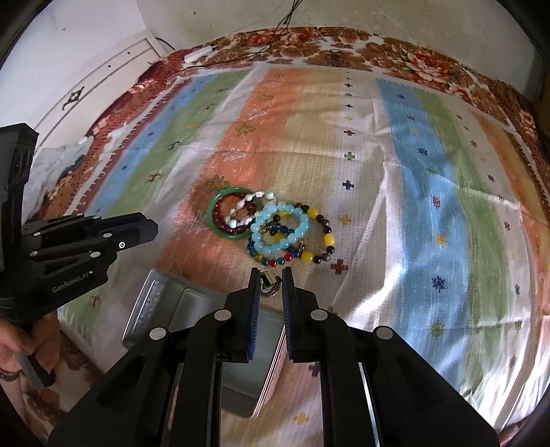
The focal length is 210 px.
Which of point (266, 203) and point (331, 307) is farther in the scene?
point (266, 203)

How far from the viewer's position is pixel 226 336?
0.071 metres

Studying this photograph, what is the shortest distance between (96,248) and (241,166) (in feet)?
0.857

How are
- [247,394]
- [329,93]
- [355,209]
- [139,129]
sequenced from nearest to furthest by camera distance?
[247,394] < [355,209] < [329,93] < [139,129]

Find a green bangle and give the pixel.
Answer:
[224, 198]

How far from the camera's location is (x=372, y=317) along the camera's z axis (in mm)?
190

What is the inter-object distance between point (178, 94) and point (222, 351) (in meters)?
0.724

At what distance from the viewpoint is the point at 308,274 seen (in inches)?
9.00

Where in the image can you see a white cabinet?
(103, 76)

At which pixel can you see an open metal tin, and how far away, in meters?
(172, 310), 0.212 meters

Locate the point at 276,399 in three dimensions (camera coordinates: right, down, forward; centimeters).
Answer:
(0.2, 16.9, 15.4)

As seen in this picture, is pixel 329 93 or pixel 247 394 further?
pixel 329 93

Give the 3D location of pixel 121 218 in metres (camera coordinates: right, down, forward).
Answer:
(-0.132, -0.006, 0.147)

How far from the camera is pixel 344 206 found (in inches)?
10.29

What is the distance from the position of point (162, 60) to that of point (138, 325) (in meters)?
1.208

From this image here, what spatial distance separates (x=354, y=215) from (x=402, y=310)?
0.131 metres

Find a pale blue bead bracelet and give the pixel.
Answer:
(281, 227)

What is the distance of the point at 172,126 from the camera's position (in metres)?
0.428

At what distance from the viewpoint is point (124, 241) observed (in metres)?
0.124

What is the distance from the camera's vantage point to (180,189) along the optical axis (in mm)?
317

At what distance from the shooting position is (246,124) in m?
0.383
